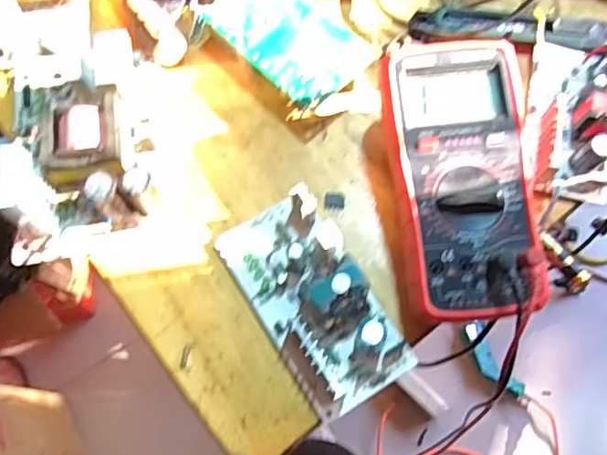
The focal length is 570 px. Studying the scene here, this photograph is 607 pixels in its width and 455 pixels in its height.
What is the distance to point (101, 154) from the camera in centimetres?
39.0

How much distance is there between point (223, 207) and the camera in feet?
1.381

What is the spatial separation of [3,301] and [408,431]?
60.1 cm

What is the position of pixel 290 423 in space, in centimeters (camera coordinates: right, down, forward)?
(-0.8, 12.5, 36.3)

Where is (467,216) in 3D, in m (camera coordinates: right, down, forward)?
(0.105, -0.007, 0.359)

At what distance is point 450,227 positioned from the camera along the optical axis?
35.8 cm

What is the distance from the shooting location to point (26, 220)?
39.0 cm

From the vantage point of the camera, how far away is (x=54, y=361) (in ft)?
3.072

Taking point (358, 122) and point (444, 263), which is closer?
point (444, 263)

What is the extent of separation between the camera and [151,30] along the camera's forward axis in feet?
1.474

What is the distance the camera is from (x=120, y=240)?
1.343ft

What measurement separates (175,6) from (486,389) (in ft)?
2.330

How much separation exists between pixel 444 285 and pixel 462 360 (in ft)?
1.909

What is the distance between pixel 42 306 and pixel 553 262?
703 millimetres

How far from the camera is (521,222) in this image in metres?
0.357

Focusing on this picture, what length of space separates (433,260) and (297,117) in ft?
0.533

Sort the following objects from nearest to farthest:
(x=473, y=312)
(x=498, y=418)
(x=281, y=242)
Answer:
(x=473, y=312) < (x=281, y=242) < (x=498, y=418)

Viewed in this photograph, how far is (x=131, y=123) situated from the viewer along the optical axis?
428mm

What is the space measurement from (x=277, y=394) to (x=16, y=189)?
214mm

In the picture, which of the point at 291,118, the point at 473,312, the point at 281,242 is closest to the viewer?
the point at 473,312

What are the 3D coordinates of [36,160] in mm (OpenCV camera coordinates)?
(-178, -45, 395)

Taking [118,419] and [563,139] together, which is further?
[118,419]

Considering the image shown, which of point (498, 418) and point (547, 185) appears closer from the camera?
point (547, 185)
